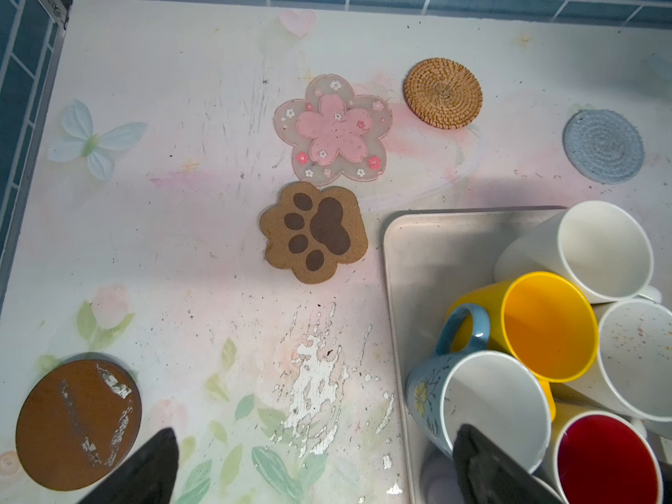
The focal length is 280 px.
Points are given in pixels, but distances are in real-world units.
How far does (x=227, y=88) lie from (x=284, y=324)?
0.974 ft

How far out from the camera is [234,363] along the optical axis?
285 mm

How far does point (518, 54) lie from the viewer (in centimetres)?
46.1

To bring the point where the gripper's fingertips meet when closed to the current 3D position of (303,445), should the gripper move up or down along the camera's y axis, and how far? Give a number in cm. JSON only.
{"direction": "down", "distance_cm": 12.6}

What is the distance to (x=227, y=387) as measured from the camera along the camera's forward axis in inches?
10.92

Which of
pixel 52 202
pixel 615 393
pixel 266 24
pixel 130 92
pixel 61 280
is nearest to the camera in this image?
pixel 615 393

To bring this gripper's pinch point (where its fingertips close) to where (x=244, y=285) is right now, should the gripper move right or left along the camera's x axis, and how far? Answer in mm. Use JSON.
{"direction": "left", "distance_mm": 96}

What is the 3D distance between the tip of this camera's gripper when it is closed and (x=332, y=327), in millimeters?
221

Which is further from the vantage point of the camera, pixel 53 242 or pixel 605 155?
pixel 605 155

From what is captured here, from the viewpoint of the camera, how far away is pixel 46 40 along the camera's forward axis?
41.4cm

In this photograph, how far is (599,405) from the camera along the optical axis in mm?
247

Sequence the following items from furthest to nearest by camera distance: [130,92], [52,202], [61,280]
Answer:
[130,92], [52,202], [61,280]

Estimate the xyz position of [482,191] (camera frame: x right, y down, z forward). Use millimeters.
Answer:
(187, -70, 386)

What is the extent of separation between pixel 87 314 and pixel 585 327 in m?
0.467

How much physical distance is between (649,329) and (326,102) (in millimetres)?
402

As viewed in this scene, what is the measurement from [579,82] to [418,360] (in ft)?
1.509

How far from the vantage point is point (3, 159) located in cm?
34.0

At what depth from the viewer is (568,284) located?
0.245 meters

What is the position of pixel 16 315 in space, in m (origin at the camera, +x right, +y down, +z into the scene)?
(-0.335, 0.061, 0.268)

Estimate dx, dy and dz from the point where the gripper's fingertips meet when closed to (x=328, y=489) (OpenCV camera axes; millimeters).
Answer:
(0, 162, 175)

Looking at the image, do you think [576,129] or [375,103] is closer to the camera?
[375,103]

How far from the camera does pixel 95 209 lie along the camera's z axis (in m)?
0.309

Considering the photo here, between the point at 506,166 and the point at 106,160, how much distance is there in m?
0.507

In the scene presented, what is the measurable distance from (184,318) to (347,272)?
185 millimetres

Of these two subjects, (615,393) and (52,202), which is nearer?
(615,393)

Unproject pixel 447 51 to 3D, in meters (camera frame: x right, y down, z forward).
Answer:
(0.158, -0.269, 0.444)

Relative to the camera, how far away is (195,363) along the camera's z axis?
0.279 meters
